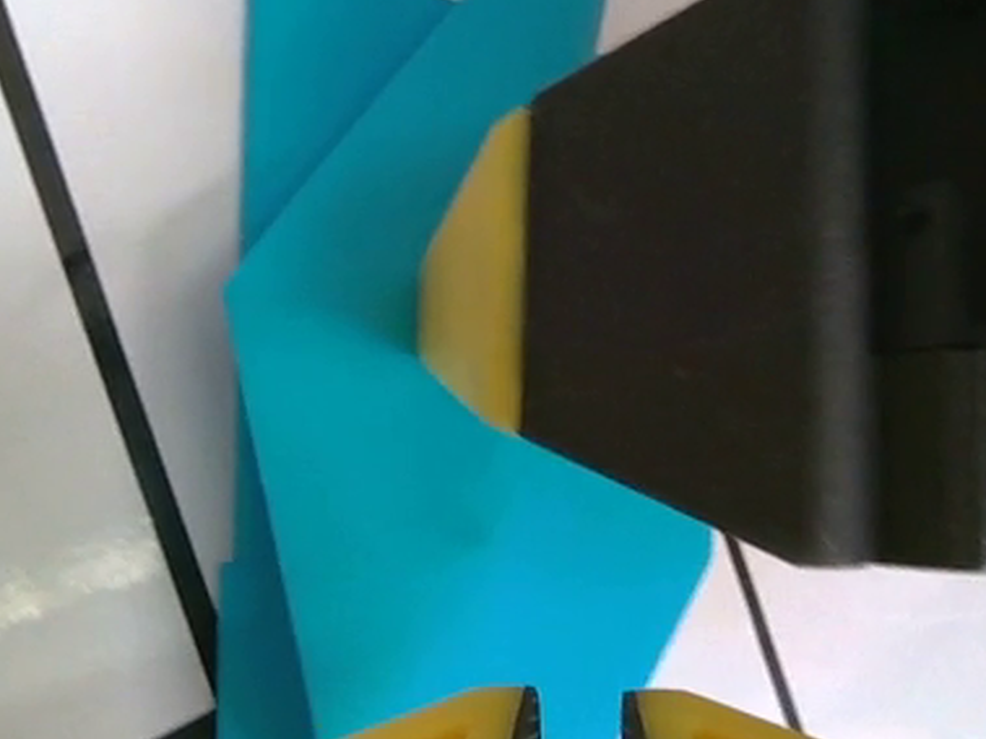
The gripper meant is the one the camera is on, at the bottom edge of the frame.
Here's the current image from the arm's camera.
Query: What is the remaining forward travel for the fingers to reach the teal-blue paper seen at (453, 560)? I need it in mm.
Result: Roughly 56 millimeters.
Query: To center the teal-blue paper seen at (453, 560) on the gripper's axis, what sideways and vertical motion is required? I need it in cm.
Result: 1.9 centimeters left / 2.3 centimeters down.
